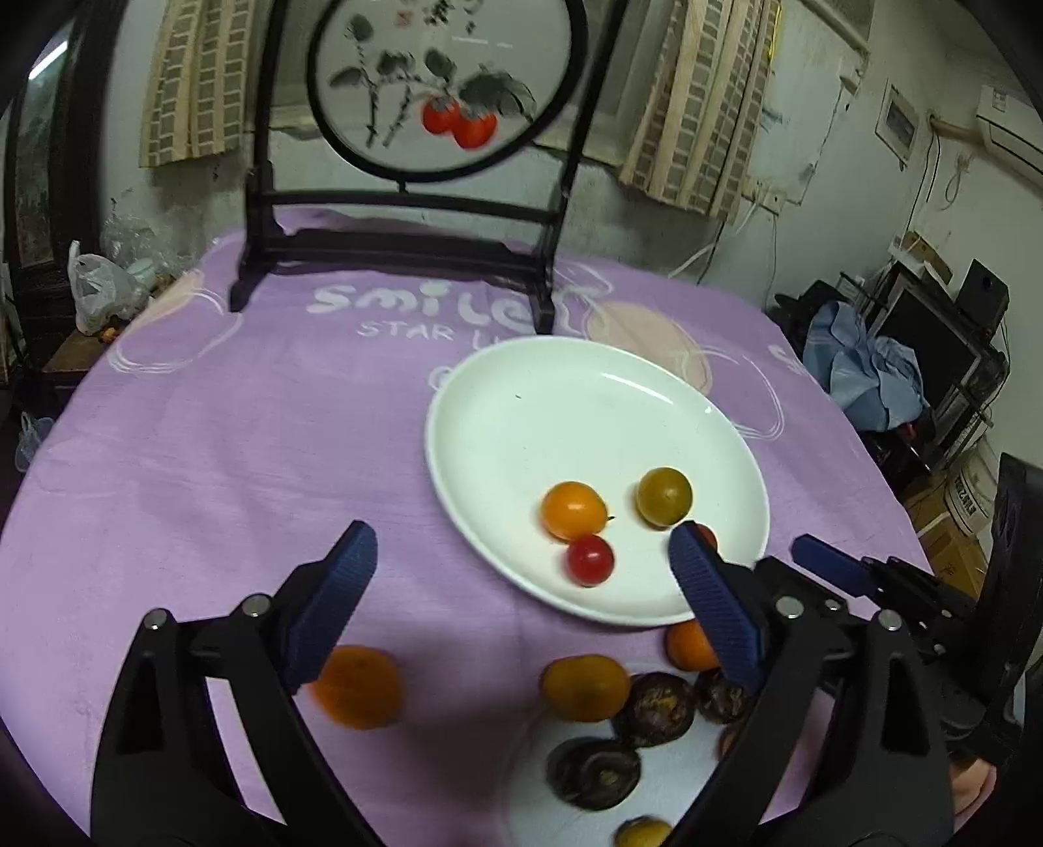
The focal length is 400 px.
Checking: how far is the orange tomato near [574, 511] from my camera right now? ~0.215 meters
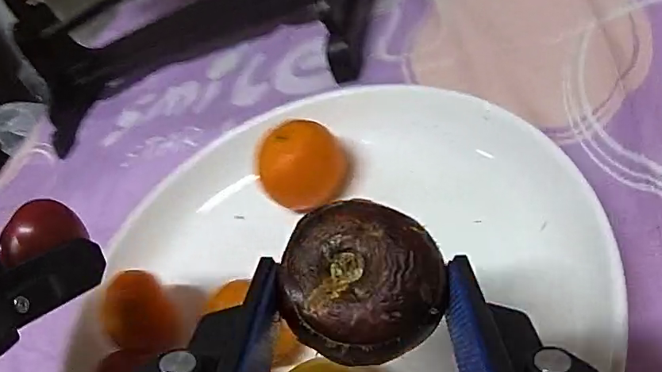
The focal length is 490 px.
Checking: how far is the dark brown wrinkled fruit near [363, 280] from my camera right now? ~0.105 meters
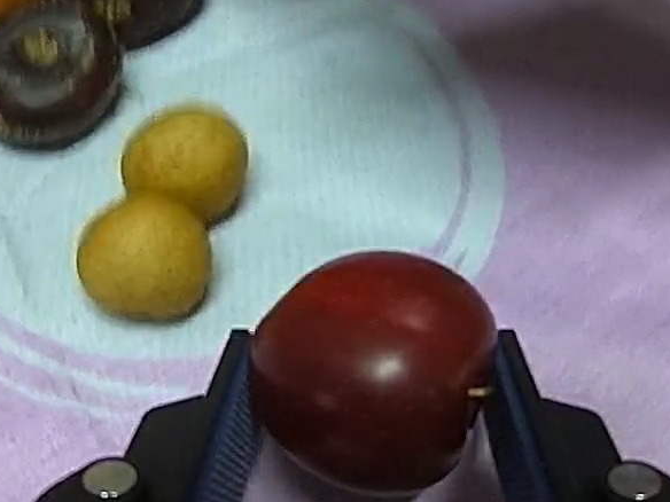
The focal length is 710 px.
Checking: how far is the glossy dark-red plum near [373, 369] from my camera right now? ~0.101 meters
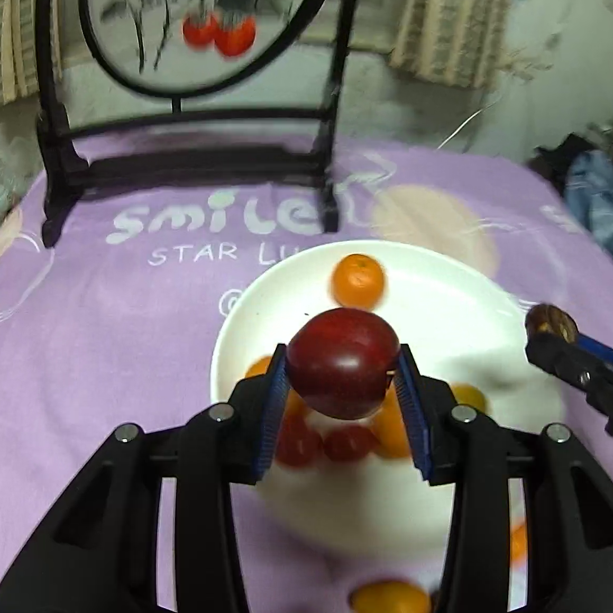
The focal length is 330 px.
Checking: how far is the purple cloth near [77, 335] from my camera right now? ~0.196 meters
